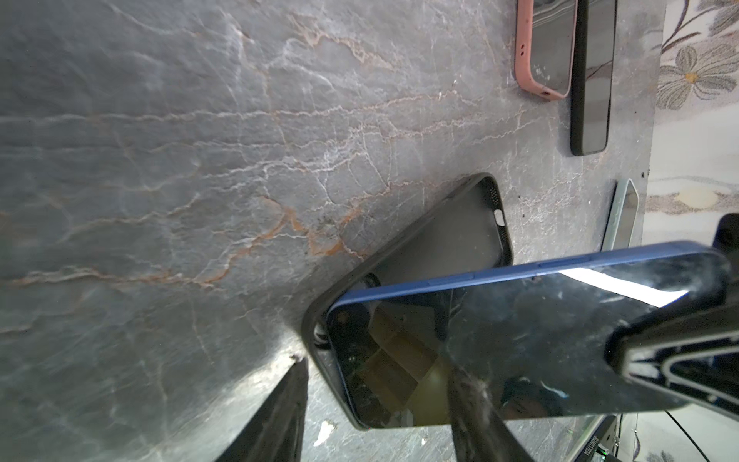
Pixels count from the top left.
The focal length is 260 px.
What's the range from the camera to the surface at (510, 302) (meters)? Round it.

approx. 0.10m

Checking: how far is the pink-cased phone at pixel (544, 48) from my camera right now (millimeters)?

approx. 196mm

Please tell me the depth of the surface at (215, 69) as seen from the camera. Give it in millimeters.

approx. 89mm

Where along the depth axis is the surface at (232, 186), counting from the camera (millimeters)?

approx. 95mm

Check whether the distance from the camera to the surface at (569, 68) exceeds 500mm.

no

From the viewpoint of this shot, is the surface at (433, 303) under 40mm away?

no

